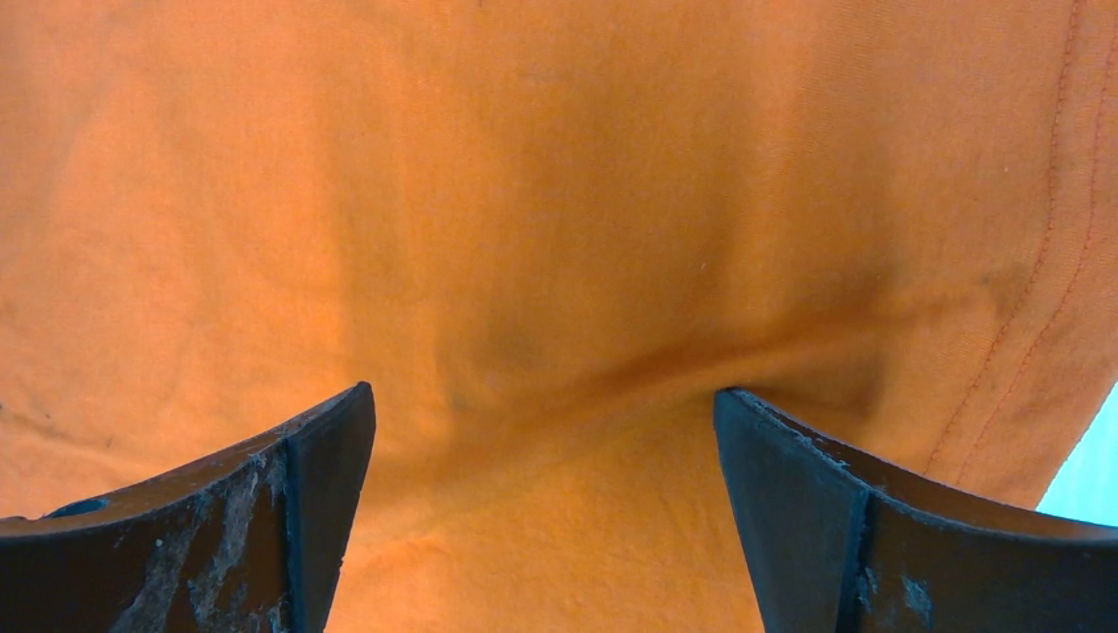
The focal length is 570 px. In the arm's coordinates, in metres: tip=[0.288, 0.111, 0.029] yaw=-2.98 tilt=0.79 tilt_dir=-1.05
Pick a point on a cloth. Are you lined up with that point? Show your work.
Cloth: pixel (557, 214)
Going straight down, the gripper lands at: (564, 384)
Gap right in the image: about -0.001 m
Gap up in the image: about 0.048 m
Image right, in the arm's axes = (cos(yaw), sin(yaw)) = (cos(-2.98), sin(-2.98)) = (-0.987, -0.161)
Image up, in the arm's axes = (-sin(yaw), cos(yaw)) = (0.161, -0.987)
Move = gap right * image right + gap up * image up = -0.001 * (-0.987, -0.161) + 0.048 * (0.161, -0.987) = (0.009, -0.047) m
Goal = tip + move = (0.288, 0.111) + (0.009, -0.047) = (0.297, 0.064) m
Distance to move = sqrt(0.009^2 + (-0.047)^2) = 0.048 m
Lined up (within 0.02 m)? 0.048 >= 0.02, so no
